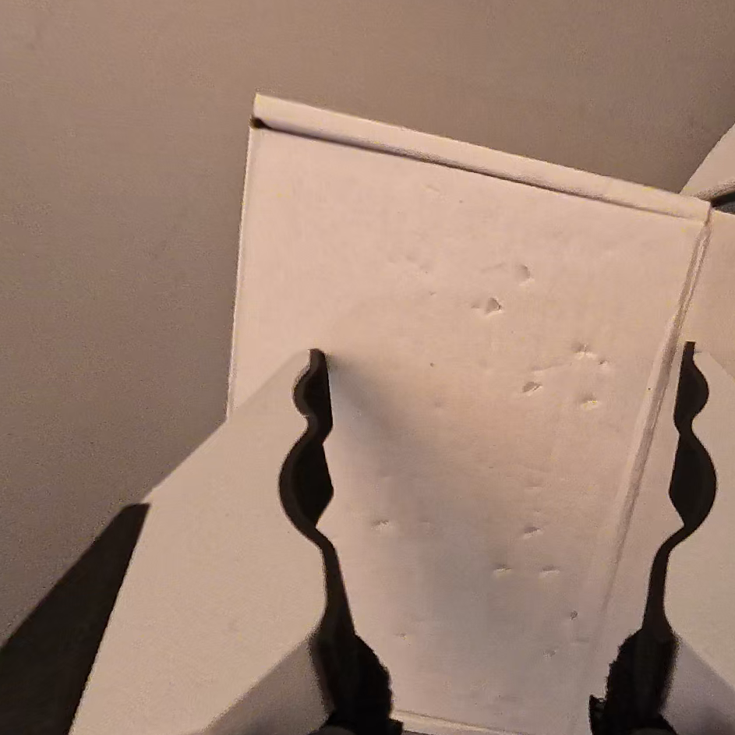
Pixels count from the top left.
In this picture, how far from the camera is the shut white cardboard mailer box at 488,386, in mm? Looks like 149 mm.
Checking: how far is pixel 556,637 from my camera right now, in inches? Looks like 6.2 in.
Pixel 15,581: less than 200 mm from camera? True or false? False
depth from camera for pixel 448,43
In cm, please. Maybe 18.7 cm.
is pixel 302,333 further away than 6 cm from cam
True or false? True
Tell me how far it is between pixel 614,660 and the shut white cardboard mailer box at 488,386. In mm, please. roughly 85 mm
